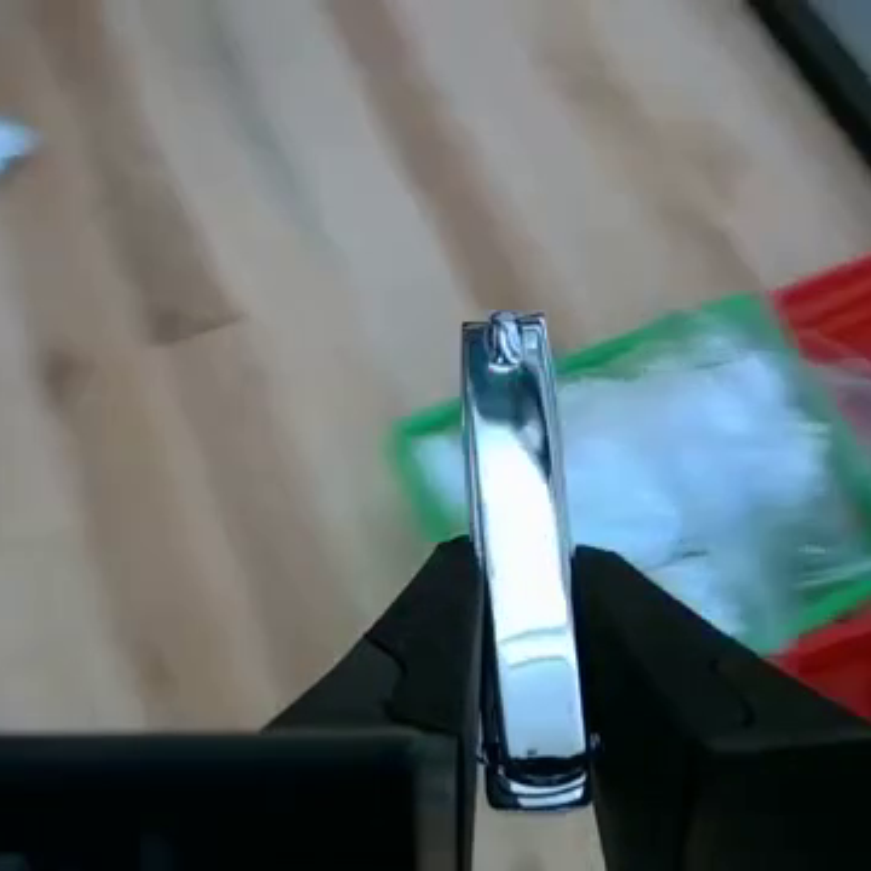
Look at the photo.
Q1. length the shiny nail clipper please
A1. approximately 6.7 centimeters

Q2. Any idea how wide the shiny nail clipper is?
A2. approximately 1.1 centimeters

